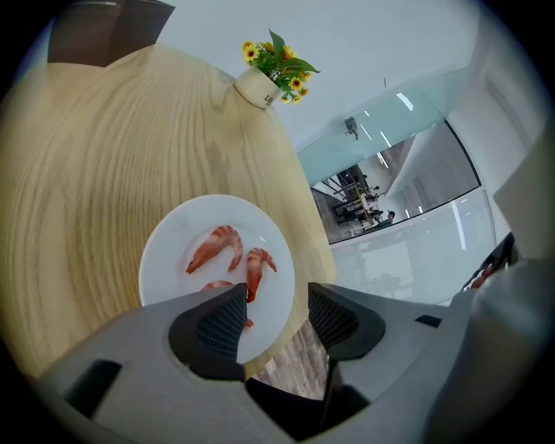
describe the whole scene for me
A gripper with dark ribbed fingertips is reaching over a white plate of orange-pink shrimp on a pale wooden table. A light-coloured pot of yellow flowers and a dark brown object sit toward the far side of the table. Off to the right there are white walls and glass panels, with part of another room visible.
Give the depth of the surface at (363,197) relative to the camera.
about 2496 mm
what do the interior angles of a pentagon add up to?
They add up to 540 degrees.
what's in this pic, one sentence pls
A wrist or gripper camera view of a white plate holding shrimp on a wooden table, with the gripper's jaws in front and a pot of yellow flowers farther back.
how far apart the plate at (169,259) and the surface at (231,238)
about 56 mm
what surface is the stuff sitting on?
It's sitting on a light wooden tabletop with visible grain.
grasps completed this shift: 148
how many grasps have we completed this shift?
We've completed 148 grasps this shift.
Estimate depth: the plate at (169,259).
about 74 mm
